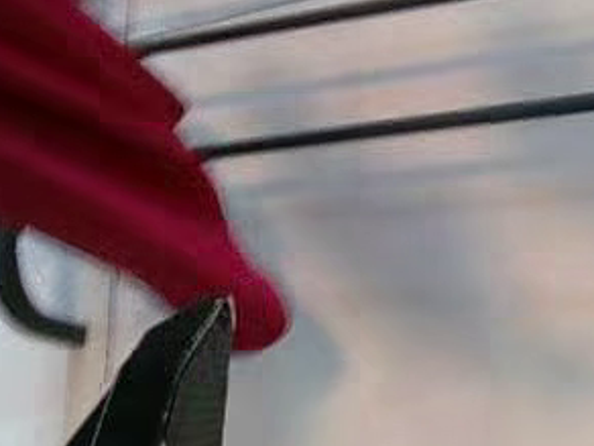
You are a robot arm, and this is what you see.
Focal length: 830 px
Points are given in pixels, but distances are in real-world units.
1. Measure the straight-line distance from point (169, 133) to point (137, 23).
45.9 cm
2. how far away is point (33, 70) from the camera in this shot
52.7 cm
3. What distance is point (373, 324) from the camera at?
80.6 cm
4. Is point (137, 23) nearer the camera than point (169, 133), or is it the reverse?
Point (169, 133)
